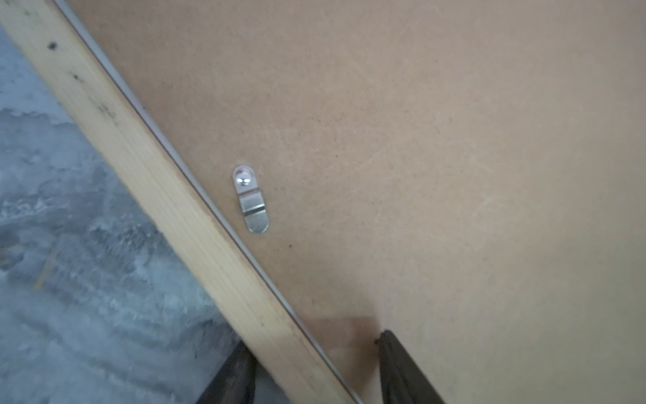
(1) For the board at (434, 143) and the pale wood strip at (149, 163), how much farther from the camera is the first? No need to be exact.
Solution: 31mm
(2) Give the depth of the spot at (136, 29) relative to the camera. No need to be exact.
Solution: 90mm
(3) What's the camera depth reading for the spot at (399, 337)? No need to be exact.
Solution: 105mm
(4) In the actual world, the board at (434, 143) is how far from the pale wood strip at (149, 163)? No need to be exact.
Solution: 107mm
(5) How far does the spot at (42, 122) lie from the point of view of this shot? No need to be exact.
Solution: 87mm
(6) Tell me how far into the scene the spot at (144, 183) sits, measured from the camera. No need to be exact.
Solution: 78mm
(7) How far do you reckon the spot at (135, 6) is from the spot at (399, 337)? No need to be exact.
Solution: 153mm
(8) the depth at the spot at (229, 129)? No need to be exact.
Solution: 94mm
